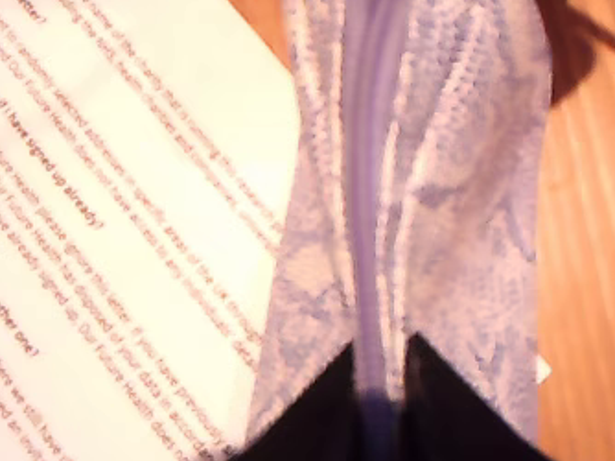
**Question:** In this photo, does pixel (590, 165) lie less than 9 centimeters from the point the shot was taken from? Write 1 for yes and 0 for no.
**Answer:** 0

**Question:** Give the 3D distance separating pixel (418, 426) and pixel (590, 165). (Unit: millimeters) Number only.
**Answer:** 120

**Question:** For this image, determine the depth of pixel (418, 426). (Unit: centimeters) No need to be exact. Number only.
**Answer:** 11

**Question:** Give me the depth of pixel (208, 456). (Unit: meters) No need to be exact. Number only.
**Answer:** 0.20

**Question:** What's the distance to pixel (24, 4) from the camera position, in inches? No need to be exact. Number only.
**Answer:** 9

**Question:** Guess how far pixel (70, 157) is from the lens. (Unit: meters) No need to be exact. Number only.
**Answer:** 0.22

